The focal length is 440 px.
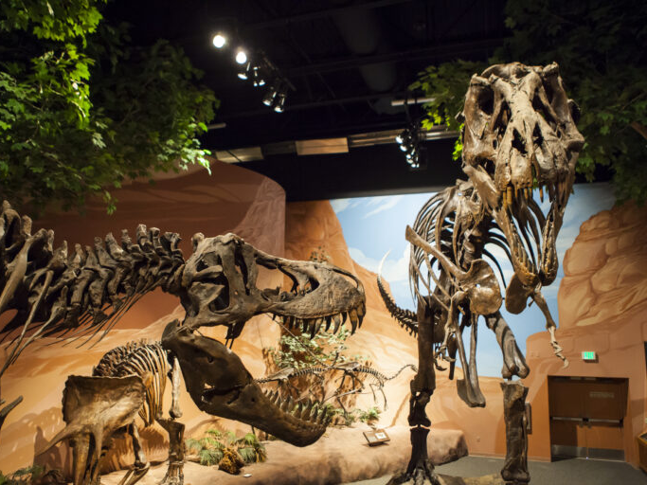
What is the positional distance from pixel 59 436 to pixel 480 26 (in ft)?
25.2

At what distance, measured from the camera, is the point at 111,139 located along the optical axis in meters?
5.06

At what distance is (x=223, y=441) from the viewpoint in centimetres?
662

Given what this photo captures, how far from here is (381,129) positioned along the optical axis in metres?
8.46

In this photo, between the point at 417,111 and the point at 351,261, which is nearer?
the point at 417,111

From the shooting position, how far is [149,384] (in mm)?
4989

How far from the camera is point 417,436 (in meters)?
4.67

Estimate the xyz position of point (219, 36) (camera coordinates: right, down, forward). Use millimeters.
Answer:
(-1288, -2546, 5391)

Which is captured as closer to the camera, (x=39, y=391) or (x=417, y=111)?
(x=39, y=391)

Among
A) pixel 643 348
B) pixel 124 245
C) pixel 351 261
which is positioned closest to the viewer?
pixel 124 245

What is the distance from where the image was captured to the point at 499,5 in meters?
6.60

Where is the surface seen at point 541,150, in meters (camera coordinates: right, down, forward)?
(1.37, -0.58, 2.75)

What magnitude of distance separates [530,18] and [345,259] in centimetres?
521

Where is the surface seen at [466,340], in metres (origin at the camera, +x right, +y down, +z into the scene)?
(2.56, 1.76, 7.85)

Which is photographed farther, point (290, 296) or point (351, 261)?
point (351, 261)

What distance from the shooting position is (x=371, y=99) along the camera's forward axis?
8.06 meters

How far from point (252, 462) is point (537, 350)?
16.2ft

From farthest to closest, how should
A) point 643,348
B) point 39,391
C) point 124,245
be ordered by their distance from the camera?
point 643,348, point 39,391, point 124,245

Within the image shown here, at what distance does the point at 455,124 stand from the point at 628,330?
4438 mm

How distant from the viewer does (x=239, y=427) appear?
699 cm

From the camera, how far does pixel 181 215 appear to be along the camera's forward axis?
263 inches

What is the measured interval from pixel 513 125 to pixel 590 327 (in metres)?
5.73

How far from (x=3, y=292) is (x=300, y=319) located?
1498 millimetres
